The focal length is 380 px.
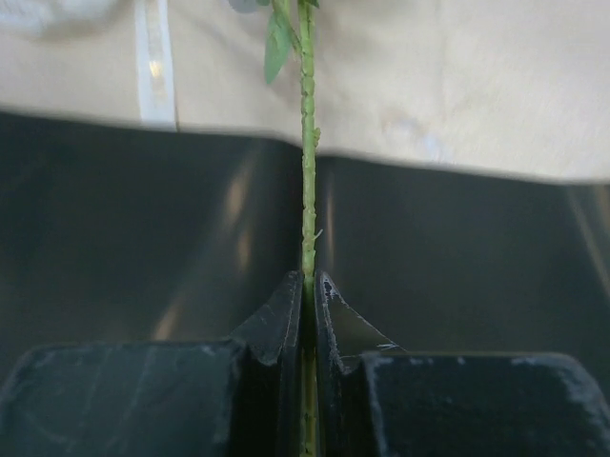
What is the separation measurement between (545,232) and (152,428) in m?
0.260

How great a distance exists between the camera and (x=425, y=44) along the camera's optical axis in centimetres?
26.8

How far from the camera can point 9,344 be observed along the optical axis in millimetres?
218

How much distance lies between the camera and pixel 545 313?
0.223m

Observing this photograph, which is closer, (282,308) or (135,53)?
(282,308)

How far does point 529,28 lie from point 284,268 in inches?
9.78

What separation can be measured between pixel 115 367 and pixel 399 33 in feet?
0.971

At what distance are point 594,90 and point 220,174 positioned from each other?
0.264 meters

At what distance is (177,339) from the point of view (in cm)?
22.2

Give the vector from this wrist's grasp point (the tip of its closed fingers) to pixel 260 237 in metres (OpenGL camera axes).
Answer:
(-0.031, 0.016, -0.086)

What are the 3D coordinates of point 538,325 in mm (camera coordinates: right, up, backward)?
(135, -54, -222)

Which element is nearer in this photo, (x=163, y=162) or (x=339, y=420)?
(x=339, y=420)

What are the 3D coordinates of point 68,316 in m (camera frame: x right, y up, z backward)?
(-0.147, -0.049, -0.222)

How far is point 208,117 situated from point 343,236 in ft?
0.406

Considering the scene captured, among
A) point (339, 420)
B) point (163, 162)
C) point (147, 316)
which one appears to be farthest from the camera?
point (163, 162)

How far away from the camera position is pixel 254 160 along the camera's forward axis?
0.246 m

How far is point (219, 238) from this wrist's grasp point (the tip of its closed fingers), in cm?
10.4

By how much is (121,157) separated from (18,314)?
0.372 feet

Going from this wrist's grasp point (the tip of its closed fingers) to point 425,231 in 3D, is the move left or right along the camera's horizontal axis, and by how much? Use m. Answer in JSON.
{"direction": "right", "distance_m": 0.072}

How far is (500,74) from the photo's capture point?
0.262 meters

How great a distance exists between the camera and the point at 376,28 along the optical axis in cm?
27.1

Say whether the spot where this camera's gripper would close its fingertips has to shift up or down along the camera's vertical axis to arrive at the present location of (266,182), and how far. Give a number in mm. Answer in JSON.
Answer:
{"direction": "up", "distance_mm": 52}

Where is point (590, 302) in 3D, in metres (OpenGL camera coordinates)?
(0.168, -0.041, -0.224)

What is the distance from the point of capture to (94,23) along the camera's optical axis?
0.859ft

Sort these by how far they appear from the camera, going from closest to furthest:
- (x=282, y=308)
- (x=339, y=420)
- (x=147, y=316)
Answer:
(x=339, y=420) < (x=282, y=308) < (x=147, y=316)

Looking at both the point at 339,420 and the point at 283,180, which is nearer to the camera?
the point at 339,420

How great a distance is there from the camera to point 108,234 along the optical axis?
9.23 inches
